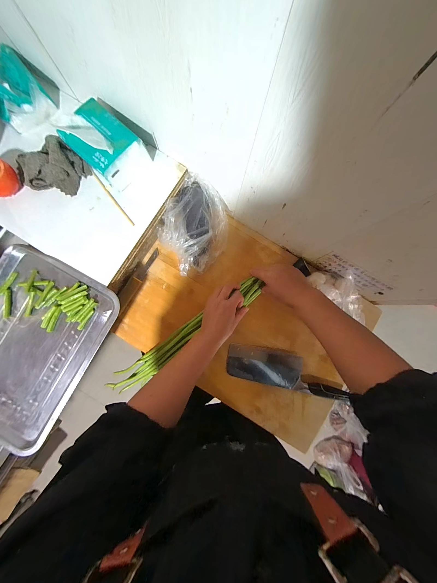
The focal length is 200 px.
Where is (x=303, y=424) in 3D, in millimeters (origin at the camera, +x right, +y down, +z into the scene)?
(197, 307, 459)

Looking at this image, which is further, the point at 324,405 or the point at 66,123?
the point at 324,405

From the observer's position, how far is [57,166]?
0.37 metres

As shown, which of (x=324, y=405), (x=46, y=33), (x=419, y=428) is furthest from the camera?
(x=324, y=405)

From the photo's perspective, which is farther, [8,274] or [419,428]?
[8,274]

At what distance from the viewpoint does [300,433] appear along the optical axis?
457 millimetres

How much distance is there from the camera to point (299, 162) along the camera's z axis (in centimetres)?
25.1

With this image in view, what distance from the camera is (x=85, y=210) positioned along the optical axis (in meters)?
0.40

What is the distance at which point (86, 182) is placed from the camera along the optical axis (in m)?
0.40

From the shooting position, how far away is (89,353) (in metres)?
0.38

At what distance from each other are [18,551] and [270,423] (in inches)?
16.41

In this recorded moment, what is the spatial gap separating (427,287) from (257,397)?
389 millimetres

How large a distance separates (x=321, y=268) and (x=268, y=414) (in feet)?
1.19

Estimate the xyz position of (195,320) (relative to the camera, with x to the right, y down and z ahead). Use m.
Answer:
(-0.051, 0.066, 0.446)

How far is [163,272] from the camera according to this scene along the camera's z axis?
477mm

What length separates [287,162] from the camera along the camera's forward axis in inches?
10.26

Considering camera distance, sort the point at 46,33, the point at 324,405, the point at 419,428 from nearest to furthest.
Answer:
the point at 419,428, the point at 46,33, the point at 324,405

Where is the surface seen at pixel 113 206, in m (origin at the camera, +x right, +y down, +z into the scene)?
(-0.220, -0.179, 0.417)

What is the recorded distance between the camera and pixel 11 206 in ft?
1.26

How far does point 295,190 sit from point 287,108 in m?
0.11

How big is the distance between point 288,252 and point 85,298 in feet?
1.50

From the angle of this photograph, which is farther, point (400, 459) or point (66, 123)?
point (66, 123)

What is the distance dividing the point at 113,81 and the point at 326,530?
0.67 meters
